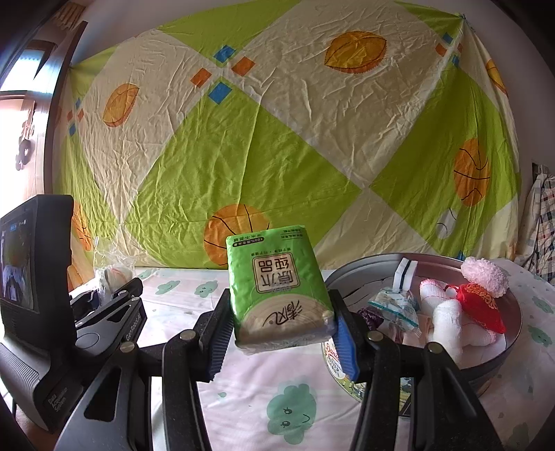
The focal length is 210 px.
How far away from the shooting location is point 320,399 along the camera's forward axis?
0.156 m

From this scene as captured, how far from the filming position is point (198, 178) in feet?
1.248

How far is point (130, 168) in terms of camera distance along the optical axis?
38.7 centimetres

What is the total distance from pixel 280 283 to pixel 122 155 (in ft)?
1.708

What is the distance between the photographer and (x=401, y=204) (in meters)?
0.385

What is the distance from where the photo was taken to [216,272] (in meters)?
0.456

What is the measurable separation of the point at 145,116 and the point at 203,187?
0.777 feet

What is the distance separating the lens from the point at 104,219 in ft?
1.429

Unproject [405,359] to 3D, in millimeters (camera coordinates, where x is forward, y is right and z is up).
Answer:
(61, 48, -46)

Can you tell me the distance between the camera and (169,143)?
365 millimetres

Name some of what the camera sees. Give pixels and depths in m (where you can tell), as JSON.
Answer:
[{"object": "small zip bag", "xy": [395, 305], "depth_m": 0.189}, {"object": "round Danisa cookie tin", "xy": [513, 333]}, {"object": "red bib", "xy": [481, 308]}, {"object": "green tissue pack", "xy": [278, 288], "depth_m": 0.102}]

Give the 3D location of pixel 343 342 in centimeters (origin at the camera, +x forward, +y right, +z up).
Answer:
(8.0, 2.7, -4.4)

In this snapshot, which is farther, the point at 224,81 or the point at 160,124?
the point at 160,124

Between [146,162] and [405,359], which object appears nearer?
[405,359]

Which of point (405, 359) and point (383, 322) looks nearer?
point (405, 359)

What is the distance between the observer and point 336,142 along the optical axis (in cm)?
34.1

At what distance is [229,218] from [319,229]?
175 mm

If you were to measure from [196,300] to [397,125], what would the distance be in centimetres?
49.4
